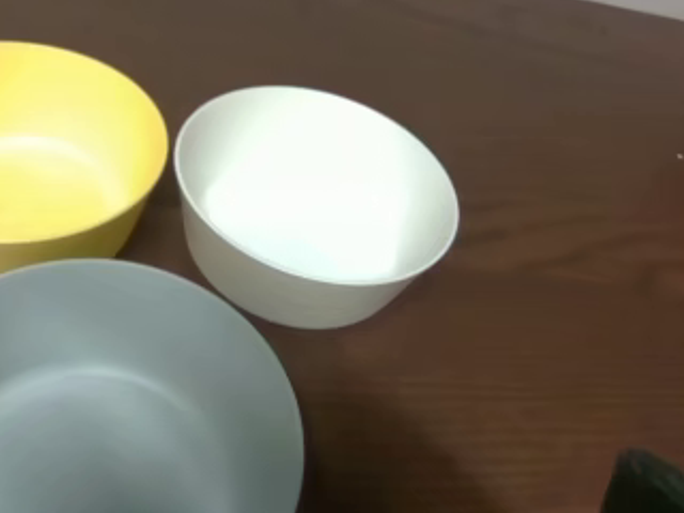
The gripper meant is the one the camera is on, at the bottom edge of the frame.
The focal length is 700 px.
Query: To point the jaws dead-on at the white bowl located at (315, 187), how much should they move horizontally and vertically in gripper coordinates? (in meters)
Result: 0.024 m right and 0.044 m down.
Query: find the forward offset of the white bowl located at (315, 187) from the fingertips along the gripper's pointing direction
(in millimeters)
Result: 249 mm.
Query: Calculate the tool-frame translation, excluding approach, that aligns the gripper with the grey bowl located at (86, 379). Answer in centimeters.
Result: 6.4 cm left and 7.5 cm down.
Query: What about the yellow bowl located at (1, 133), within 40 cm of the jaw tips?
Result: Yes.
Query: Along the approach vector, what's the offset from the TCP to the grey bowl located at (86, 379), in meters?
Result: 0.133 m.
